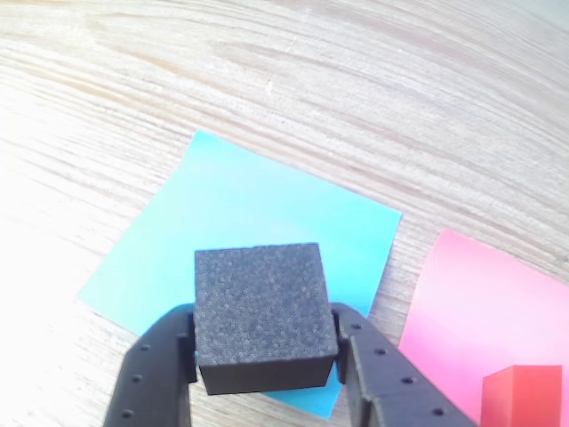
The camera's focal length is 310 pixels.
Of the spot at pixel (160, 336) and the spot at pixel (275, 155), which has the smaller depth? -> the spot at pixel (160, 336)
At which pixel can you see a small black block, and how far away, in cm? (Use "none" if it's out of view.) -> (261, 306), 11.2 cm
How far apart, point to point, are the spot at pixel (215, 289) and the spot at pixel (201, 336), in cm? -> around 1.7 cm
